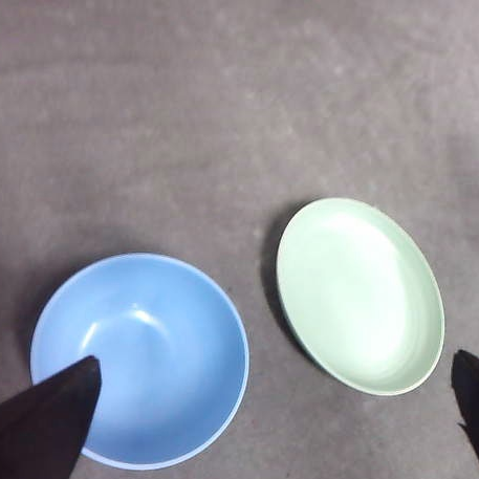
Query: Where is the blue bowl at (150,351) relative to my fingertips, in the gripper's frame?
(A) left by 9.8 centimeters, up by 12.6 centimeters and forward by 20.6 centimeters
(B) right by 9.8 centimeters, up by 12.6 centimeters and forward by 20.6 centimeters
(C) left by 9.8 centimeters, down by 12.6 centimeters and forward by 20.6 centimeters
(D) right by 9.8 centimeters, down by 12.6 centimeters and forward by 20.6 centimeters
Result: C
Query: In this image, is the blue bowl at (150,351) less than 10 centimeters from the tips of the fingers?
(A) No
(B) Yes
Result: A
